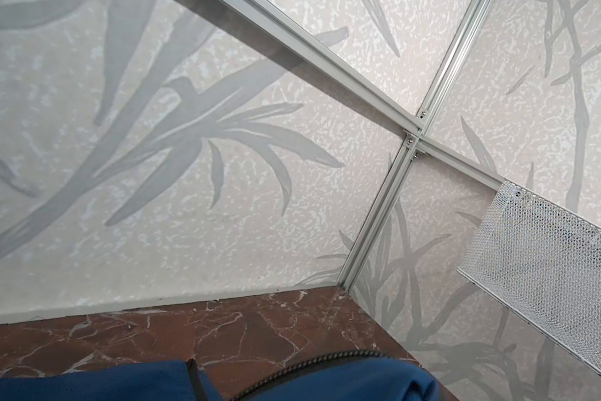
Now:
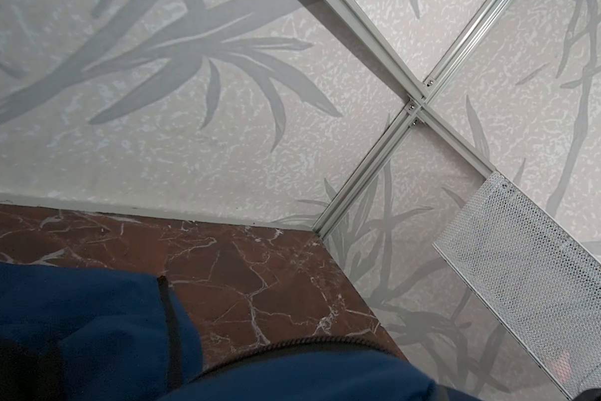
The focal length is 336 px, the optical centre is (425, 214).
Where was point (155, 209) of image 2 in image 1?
[179, 296]
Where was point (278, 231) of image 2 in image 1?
[302, 292]
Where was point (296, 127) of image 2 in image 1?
[302, 186]
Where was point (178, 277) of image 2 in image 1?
[207, 359]
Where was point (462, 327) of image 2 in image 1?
[508, 350]
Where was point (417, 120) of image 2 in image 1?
[417, 153]
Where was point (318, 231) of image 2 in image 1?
[342, 284]
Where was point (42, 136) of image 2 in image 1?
[64, 247]
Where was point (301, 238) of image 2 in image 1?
[327, 295]
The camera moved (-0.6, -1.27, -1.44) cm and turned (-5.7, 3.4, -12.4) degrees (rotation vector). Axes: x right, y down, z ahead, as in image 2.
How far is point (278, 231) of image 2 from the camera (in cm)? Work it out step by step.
In image 1: (302, 292)
Lens distortion: small
Without the rotation = (302, 292) rotated by (5.7, -3.4, 12.4) degrees = (270, 229)
Parallax in x = 270 − 278 = -8 px, too small to triangulate
Depth by eye ≈ 66.6 cm
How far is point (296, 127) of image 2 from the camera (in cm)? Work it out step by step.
In image 1: (302, 186)
Lens distortion: small
Without the rotation = (302, 186) rotated by (5.7, -3.4, 12.4) degrees = (290, 122)
Parallax in x = 290 − 296 = -6 px, too small to triangulate
Depth by eye ≈ 60.0 cm
